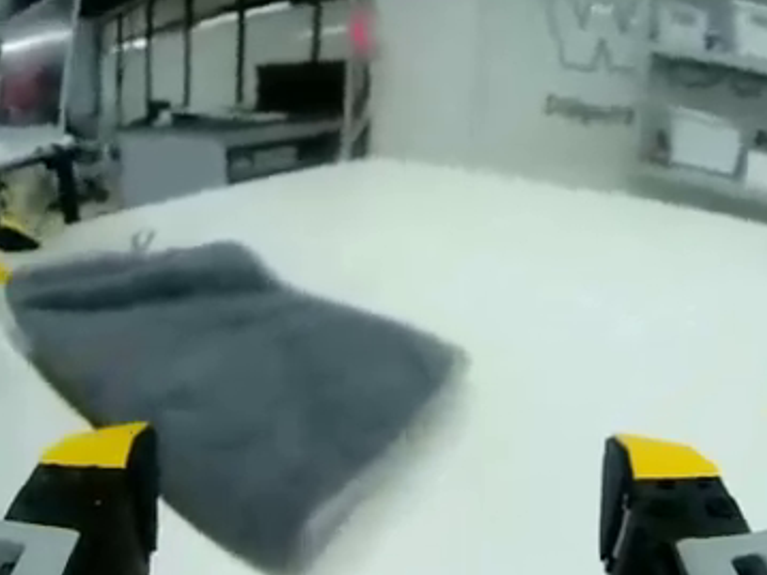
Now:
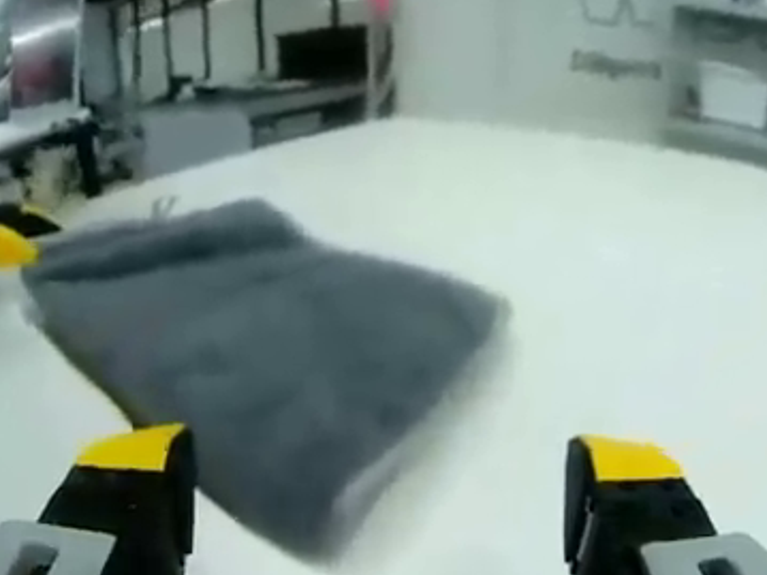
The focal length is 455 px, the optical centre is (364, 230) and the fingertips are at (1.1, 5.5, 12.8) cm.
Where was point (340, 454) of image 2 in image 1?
[305, 485]
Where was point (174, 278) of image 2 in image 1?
[151, 315]
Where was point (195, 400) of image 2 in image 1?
[170, 429]
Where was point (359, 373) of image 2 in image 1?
[325, 412]
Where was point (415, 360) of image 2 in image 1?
[376, 402]
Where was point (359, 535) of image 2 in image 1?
[323, 559]
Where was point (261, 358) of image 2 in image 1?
[234, 395]
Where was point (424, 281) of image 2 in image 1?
[386, 329]
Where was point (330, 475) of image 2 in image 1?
[296, 504]
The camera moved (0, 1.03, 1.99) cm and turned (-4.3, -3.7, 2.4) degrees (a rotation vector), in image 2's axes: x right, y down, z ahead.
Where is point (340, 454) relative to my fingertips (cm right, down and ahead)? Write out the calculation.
Same point in image 1: (305, 485)
Lens distortion: too large to triangulate
Depth by eye: about 16.0 cm
Right of the camera: about -0.9 cm
Down from the camera: about 8.6 cm
Offset = (right, down, depth) - fingertips = (-0.9, 8.6, 16.0) - (1.1, 5.5, 12.8) = (-2.0, 3.1, 3.2) cm
Between the fingers? no
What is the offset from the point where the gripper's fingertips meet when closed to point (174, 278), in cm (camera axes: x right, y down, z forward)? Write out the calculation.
Same point in image 1: (151, 315)
Lens distortion: too large to triangulate
Depth by eye: about 28.4 cm
Right of the camera: about -12.7 cm
Down from the camera: about 3.2 cm
Offset = (right, down, depth) - fingertips = (-12.7, 3.2, 28.4) - (1.1, 5.5, 12.8) = (-13.8, -2.3, 15.6) cm
Between the fingers? no
